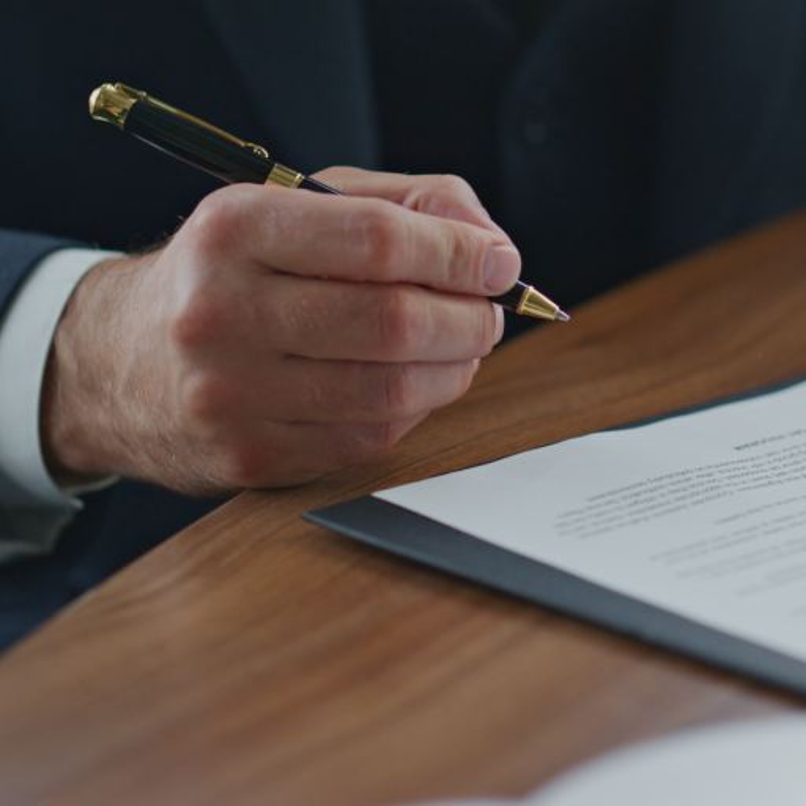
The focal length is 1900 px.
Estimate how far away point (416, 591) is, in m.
0.415
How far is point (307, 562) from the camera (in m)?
0.431
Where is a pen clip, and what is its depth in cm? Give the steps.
Location: (128, 96)
Endpoints: (92, 95), (268, 151)
Apparent span = sqrt((268 - 92)^2 + (151 - 95)^2) = 185 px
Physical span ≈ 4.7 cm
Distance from the camera = focal length * physical span / apparent span = 1900 * 4.7 / 185 = 48.3 cm
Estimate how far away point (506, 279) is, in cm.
46.7
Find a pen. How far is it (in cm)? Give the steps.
Location: (246, 164)
Endpoints: (95, 93), (567, 320)
Apparent span = sqrt((567 - 95)^2 + (320 - 93)^2) = 524 px
Physical span ≈ 13.4 cm
Distance from the camera = focal length * physical span / apparent span = 1900 * 13.4 / 524 = 48.6 cm
